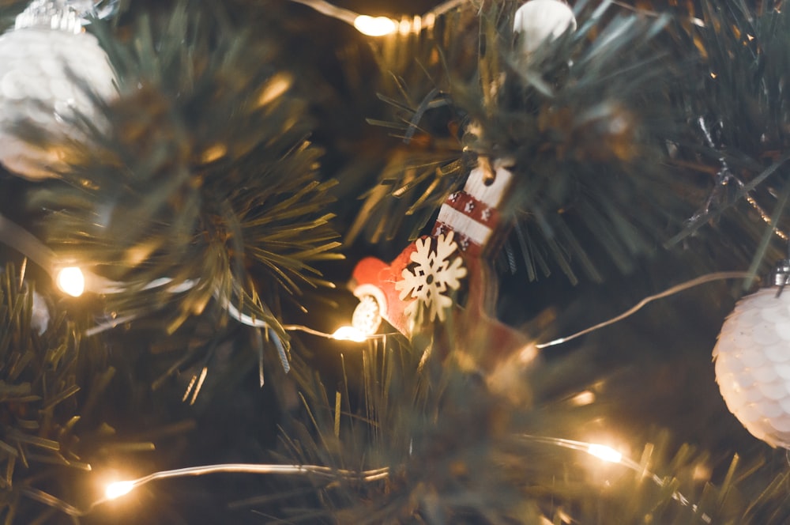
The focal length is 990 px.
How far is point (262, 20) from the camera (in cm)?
39.3
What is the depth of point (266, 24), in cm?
39.5
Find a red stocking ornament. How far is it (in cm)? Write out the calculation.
Location: (446, 275)
Endpoints: (413, 335), (500, 160)
Size in pixels = √((500 - 413)² + (335 - 160)²) = 195 px
Real size ≈ 6.9 cm
Depth = focal length × real size / size in pixels = 990 × 6.9 / 195 = 35.0 cm
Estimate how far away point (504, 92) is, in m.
0.325
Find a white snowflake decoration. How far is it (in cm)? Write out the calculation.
Location: (431, 278)
Endpoints: (416, 323), (449, 232)
Size in pixels = √((449 - 416)² + (323 - 232)²) = 97 px
Real size ≈ 3.4 cm
Depth = focal length × real size / size in pixels = 990 × 3.4 / 97 = 34.7 cm
